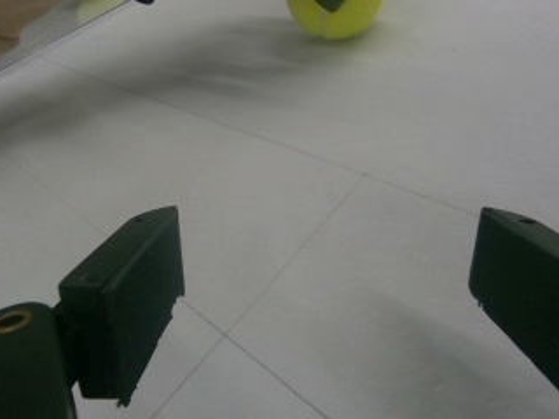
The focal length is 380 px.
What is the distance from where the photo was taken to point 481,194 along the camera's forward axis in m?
0.152

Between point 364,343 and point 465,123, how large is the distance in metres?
0.123

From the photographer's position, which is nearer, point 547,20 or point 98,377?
point 98,377

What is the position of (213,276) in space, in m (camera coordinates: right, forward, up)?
(-0.027, 0.156, -0.027)

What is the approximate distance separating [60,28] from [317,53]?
0.321m

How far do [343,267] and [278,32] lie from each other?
227 millimetres

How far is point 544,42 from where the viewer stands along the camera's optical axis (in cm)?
21.4

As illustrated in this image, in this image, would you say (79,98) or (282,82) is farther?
(79,98)

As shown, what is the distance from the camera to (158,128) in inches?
9.59

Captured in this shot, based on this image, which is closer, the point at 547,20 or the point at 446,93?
the point at 446,93

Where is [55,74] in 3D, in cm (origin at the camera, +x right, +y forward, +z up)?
(-19.9, 34.2, 12.1)

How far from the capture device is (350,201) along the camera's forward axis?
166 mm

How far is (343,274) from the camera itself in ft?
0.468

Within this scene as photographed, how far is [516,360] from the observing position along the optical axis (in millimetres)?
109

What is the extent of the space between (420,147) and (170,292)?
5.40 inches

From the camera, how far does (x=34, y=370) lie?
2.03 inches

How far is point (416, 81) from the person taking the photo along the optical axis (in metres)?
0.215

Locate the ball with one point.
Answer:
(334, 16)
